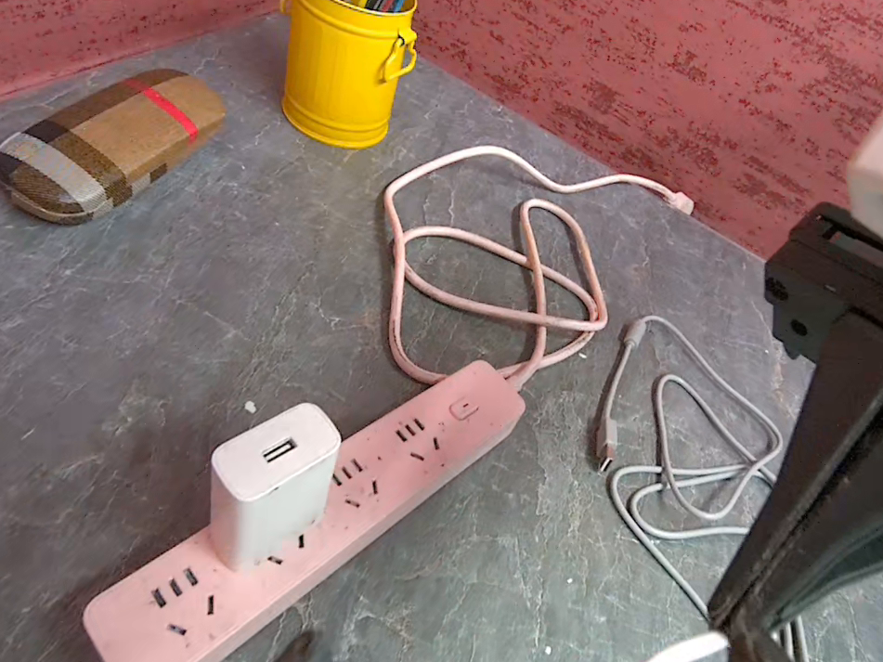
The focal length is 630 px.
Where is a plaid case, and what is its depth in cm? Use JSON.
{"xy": [73, 168], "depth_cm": 37.7}
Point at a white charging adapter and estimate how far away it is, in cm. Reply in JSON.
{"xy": [278, 461], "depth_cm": 24.4}
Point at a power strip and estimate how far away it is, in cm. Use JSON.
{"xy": [166, 624], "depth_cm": 24.6}
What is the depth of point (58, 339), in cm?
33.7
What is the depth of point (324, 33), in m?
0.479
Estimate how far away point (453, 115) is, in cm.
64.9
